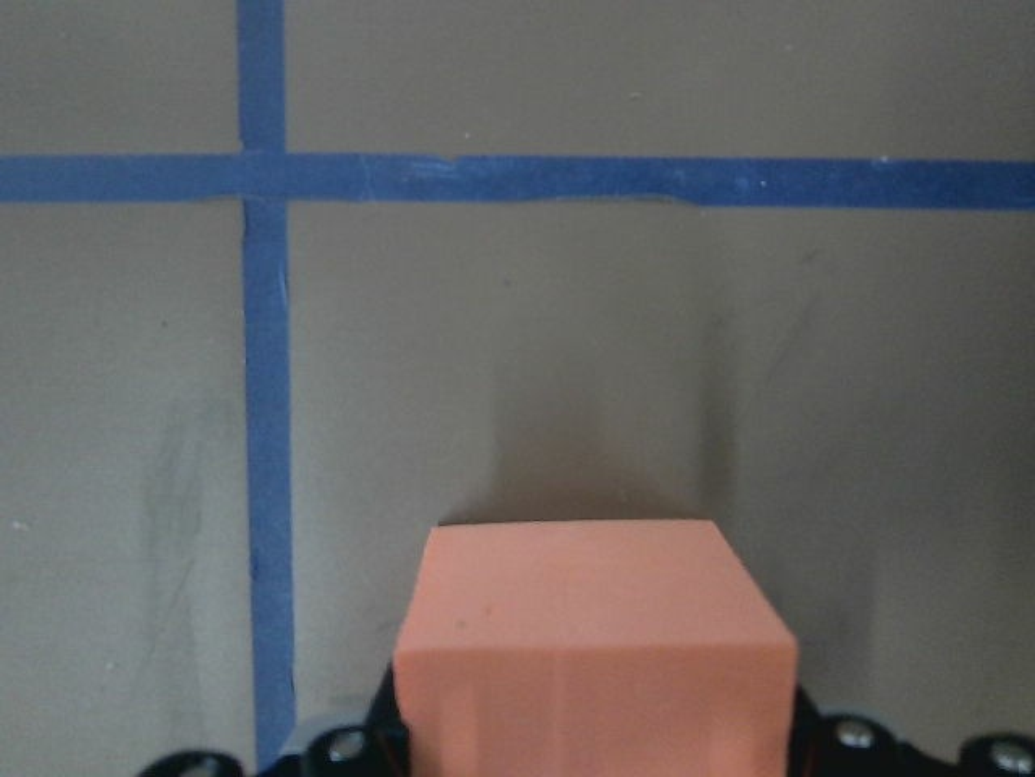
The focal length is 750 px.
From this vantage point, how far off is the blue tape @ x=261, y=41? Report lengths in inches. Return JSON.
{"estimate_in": 6.3}

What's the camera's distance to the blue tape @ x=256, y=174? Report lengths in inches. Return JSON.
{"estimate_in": 6.4}

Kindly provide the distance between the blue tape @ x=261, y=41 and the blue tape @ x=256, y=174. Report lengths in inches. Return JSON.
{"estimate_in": 1.1}

